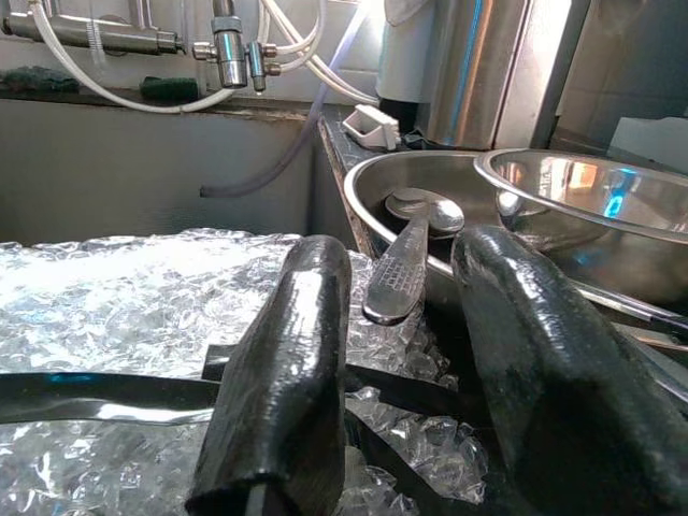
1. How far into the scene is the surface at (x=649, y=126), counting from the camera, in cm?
49.7 centimeters
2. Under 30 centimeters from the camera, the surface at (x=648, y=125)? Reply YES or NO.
NO
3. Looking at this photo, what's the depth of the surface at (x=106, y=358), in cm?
9.4 centimeters
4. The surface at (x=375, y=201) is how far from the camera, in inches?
8.3 inches
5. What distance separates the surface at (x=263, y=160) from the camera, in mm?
527 millimeters
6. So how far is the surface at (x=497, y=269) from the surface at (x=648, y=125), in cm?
55.5 centimeters
